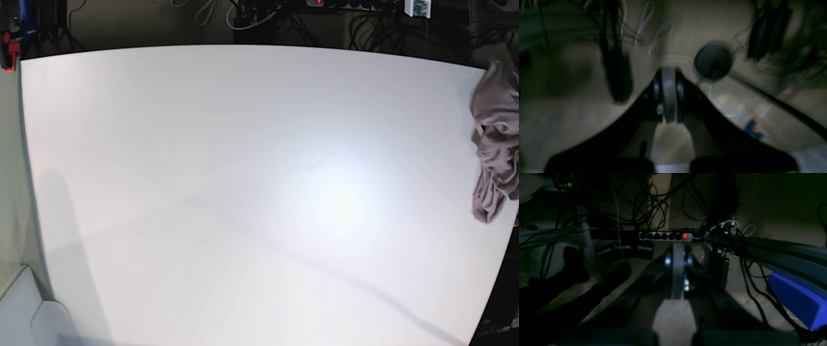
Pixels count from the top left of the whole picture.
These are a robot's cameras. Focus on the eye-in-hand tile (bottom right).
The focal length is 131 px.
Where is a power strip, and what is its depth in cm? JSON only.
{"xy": [666, 236], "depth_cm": 76.2}
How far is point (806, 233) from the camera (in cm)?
76.6
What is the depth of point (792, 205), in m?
0.74
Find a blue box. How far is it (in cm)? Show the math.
Location: (795, 300)
Endpoints: (791, 311), (805, 287)
Apparent size = √((805 − 791)² + (311 − 287)²) = 28 px
Actual size ≈ 4.3 cm
Distance from the camera = focal length × actual size ÷ apparent size = 131 × 4.3 ÷ 28 = 20.1 cm
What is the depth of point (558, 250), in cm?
88.6
